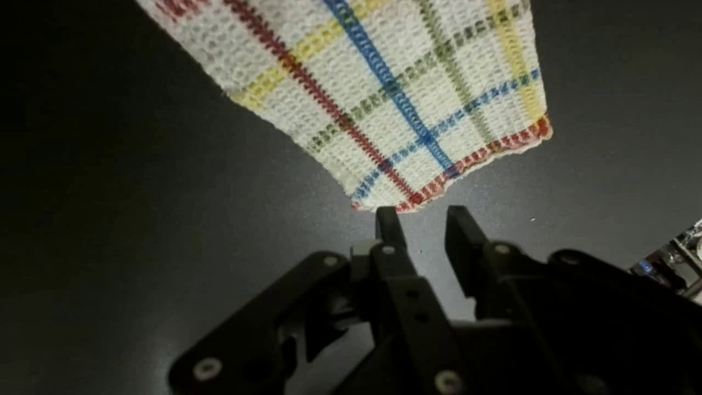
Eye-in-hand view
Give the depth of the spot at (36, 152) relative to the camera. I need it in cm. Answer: 16.9
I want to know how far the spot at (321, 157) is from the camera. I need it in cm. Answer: 21.4
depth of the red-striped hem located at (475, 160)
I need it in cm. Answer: 24.3
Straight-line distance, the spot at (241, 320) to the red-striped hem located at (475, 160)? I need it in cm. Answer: 18.6
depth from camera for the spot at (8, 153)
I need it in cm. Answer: 16.6
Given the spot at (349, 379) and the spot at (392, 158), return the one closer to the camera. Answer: spot at (349, 379)
